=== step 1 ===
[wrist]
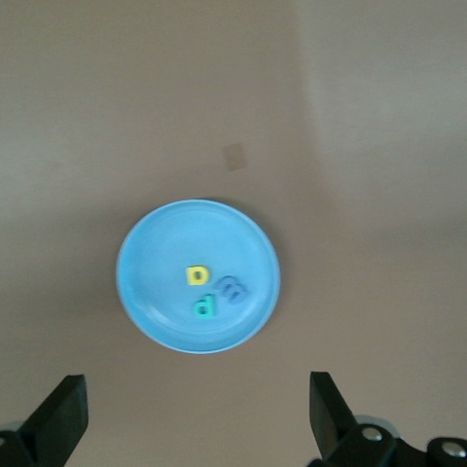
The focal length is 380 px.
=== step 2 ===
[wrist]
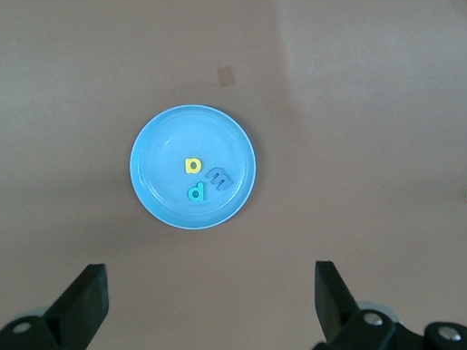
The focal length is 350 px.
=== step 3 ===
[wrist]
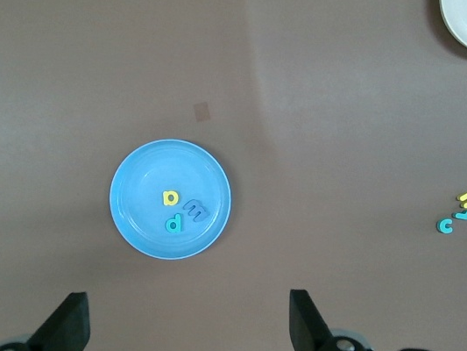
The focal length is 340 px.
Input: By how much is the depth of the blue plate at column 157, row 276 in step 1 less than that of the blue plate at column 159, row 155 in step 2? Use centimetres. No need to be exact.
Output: 9 cm
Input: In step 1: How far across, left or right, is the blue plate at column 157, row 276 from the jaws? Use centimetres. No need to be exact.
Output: 7 cm left
